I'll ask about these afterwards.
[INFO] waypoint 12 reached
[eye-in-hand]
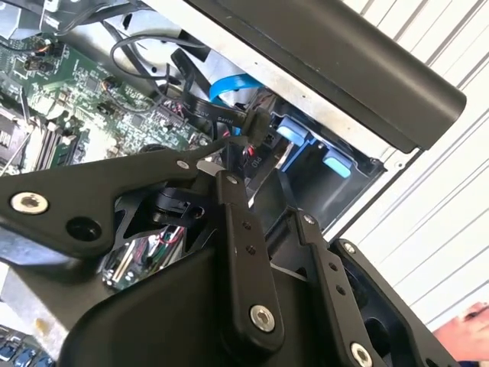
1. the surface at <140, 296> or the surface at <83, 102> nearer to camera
the surface at <140, 296>
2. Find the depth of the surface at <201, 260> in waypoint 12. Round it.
around 3 in
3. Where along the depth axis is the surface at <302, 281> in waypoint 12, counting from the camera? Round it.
around 4 in
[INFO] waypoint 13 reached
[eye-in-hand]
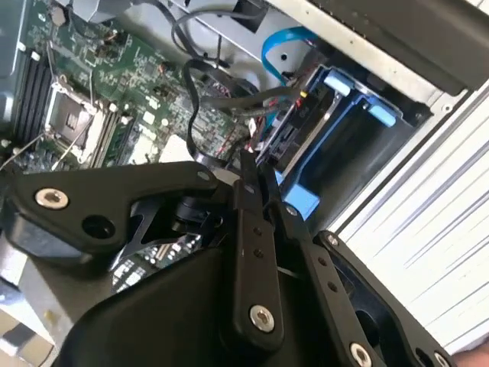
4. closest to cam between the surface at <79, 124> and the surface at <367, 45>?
the surface at <367, 45>
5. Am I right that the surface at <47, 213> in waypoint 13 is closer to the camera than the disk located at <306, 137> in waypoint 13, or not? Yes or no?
yes
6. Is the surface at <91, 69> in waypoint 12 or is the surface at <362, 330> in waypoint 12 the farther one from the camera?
the surface at <91, 69> in waypoint 12
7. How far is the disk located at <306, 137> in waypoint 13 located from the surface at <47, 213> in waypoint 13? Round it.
around 6 in
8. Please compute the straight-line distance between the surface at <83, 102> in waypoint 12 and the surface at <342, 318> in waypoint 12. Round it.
around 13 in
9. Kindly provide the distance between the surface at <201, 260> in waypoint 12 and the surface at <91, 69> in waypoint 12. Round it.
around 12 in
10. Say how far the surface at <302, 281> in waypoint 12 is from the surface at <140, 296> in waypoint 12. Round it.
around 2 in
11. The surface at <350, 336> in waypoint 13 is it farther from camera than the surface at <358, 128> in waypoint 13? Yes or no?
no
